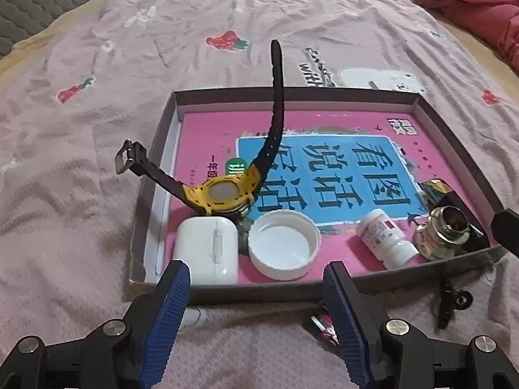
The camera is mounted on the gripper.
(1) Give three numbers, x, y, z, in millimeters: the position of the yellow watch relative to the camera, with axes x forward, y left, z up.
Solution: 236, 28, -6
